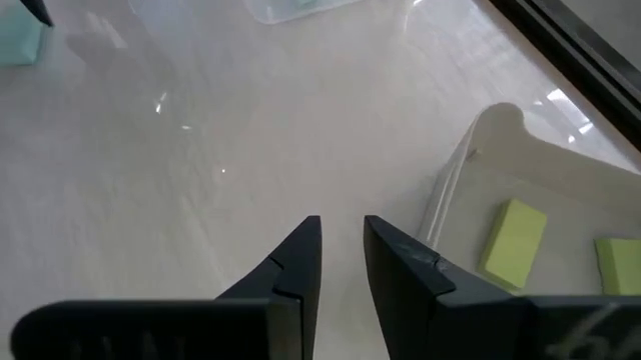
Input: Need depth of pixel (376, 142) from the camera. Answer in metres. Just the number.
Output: 0.284
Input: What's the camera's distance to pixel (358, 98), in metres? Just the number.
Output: 0.297
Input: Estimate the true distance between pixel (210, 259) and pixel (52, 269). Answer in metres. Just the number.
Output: 0.125
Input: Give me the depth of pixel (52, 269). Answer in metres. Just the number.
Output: 0.254
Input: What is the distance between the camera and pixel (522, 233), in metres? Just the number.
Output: 0.238
